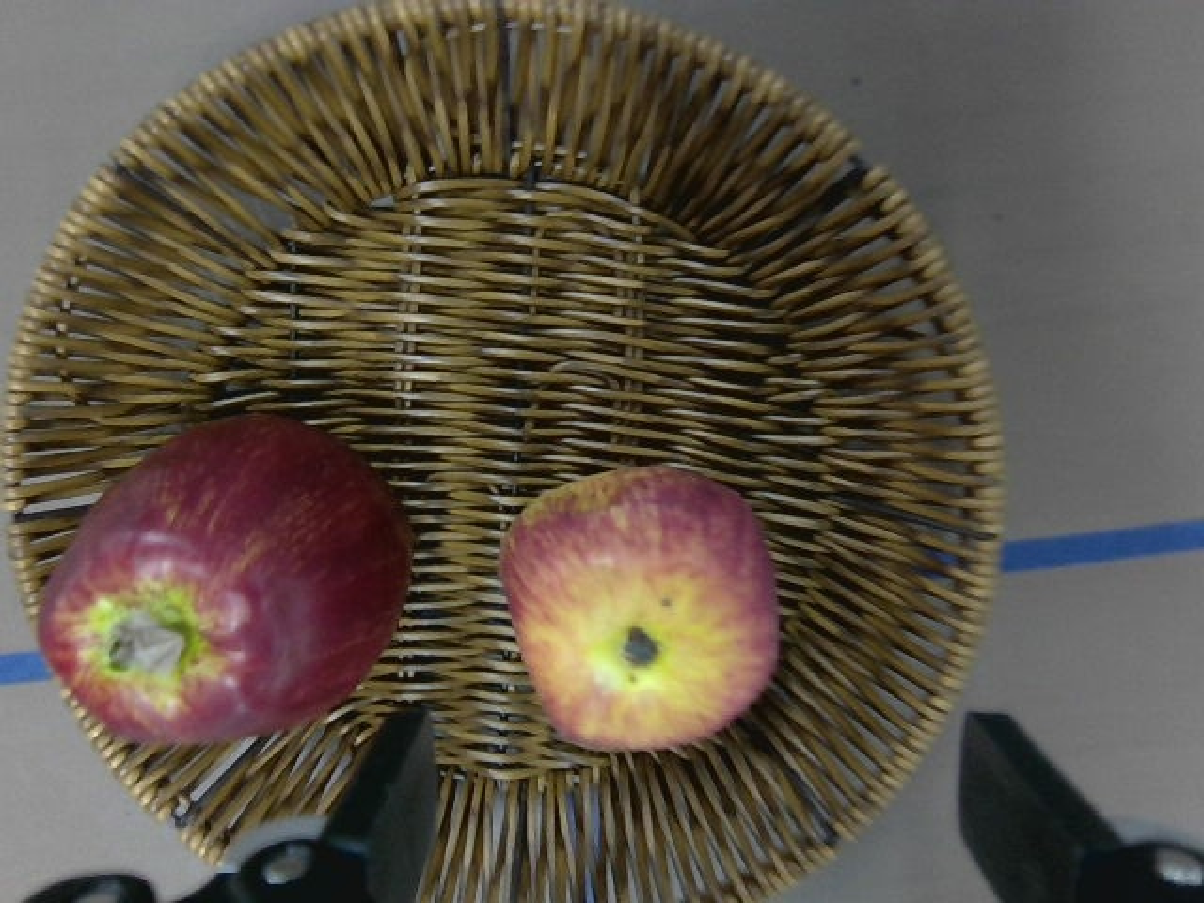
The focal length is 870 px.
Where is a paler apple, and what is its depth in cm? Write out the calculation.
Location: (636, 569)
Edges: (611, 470), (681, 743)
Size in the image = √((681 − 611)² + (743 − 470)²) = 282 px
Physical size ≈ 6.6 cm
Distance from the camera = focal length × physical size ÷ size in the image = 870 × 6.6 ÷ 282 = 20.4 cm
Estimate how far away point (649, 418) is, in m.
0.252
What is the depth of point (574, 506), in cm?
20.6
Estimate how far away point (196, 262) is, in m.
0.229
